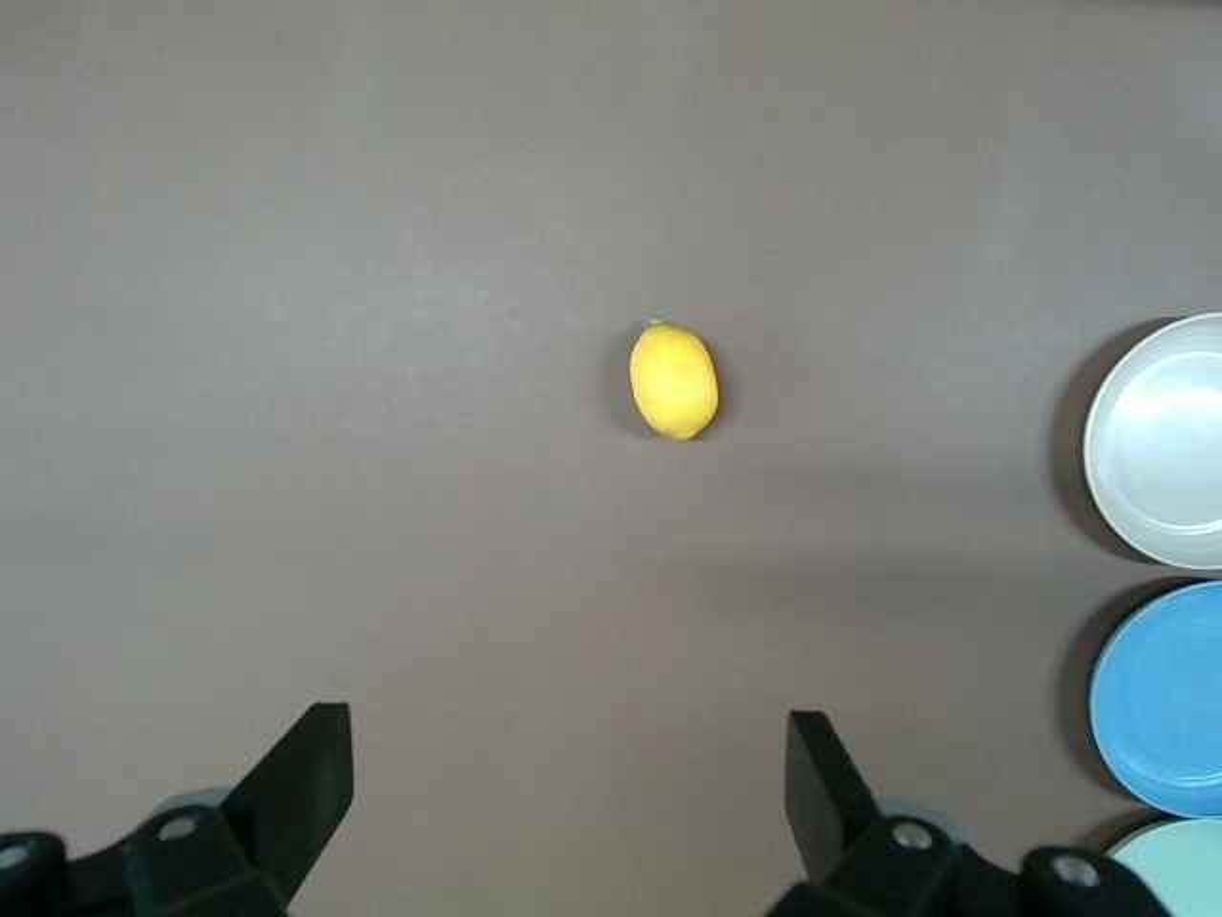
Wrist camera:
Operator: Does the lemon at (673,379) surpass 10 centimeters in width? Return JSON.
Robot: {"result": false}
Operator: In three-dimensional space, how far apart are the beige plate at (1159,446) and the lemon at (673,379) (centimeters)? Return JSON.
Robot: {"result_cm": 39.3}
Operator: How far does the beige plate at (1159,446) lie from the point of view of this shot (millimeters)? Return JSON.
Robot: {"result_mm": 579}
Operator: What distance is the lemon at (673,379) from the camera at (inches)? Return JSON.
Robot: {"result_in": 21.1}
